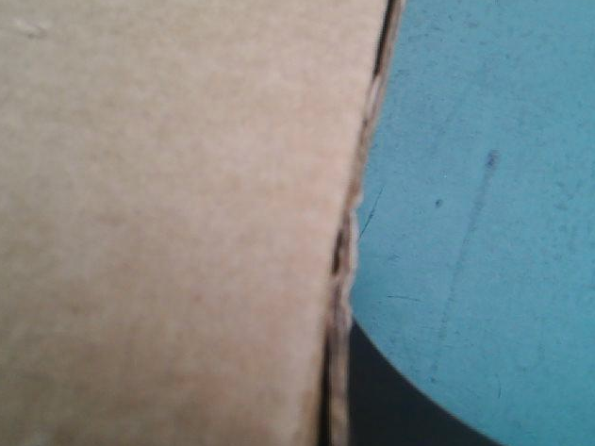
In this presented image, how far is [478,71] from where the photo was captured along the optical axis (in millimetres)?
257

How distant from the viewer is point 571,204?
25.6 cm

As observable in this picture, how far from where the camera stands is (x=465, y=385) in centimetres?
25.3

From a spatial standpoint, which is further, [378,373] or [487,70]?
[487,70]

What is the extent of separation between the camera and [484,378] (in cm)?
25.3

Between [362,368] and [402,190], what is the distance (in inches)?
7.12

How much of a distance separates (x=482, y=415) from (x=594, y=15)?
229 mm

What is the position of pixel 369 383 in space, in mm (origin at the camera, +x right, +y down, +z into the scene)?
(12, 26, 79)

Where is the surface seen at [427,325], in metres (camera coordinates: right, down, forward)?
(0.069, 0.055, 0.253)

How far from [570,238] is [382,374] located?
0.719 ft

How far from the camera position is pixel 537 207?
256 millimetres

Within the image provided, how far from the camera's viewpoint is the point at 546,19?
10.18 inches

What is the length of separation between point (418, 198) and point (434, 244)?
0.086ft

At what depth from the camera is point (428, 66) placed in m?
0.256

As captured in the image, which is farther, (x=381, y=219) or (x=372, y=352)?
(x=381, y=219)

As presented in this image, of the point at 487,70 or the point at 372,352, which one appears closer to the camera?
the point at 372,352

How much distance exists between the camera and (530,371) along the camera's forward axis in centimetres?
25.4

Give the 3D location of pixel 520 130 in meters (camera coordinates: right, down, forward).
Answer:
(0.123, -0.051, 0.257)

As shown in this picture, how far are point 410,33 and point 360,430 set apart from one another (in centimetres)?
23.9

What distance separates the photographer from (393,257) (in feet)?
0.829

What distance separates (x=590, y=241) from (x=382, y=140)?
125 millimetres
